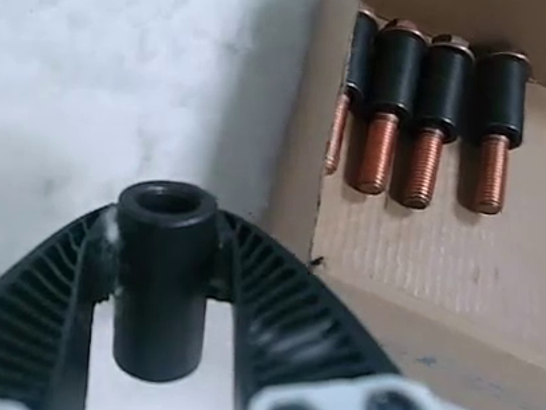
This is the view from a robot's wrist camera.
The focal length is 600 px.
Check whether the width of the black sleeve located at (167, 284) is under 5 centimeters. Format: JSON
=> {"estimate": true}
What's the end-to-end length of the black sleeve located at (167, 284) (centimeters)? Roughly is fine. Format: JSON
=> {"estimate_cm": 4}
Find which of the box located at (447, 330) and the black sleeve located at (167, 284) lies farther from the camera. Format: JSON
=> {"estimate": "box"}
